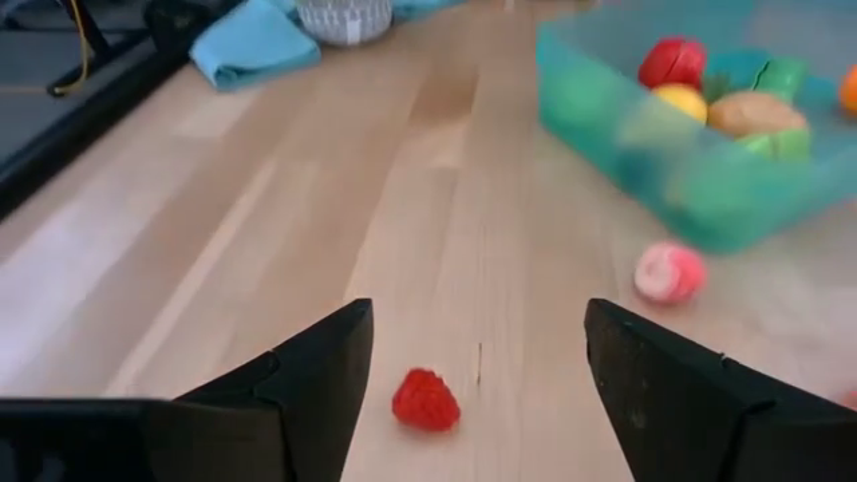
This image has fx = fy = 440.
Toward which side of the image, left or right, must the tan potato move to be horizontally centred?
left
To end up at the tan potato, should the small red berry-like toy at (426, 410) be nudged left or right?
right
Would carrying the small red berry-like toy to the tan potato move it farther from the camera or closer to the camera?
farther
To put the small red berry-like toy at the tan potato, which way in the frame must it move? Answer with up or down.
up
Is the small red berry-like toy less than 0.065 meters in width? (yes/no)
yes
